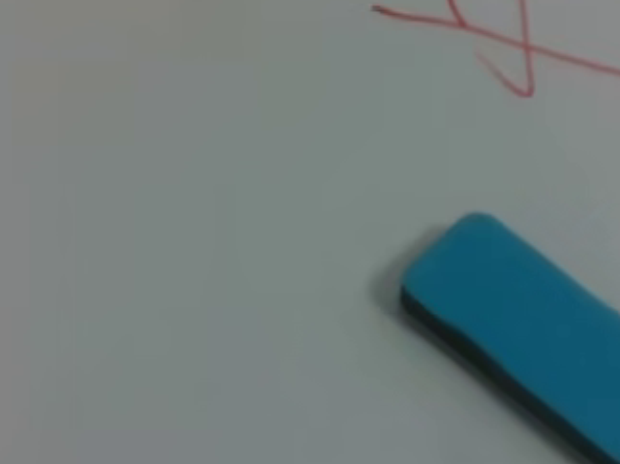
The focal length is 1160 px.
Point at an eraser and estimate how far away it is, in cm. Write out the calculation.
Location: (553, 348)
Endpoints: (506, 395), (588, 292)
Apparent span = sqrt((588 - 506)^2 + (395 - 292)^2) = 132 px
Physical span: about 4.7 cm
Distance from the camera = focal length * physical span / apparent span = 1160 * 4.7 / 132 = 41.3 cm
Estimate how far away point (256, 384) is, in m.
0.41
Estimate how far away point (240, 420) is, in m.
0.40
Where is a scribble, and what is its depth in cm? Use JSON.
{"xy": [505, 25], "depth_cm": 48.3}
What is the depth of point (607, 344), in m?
0.41
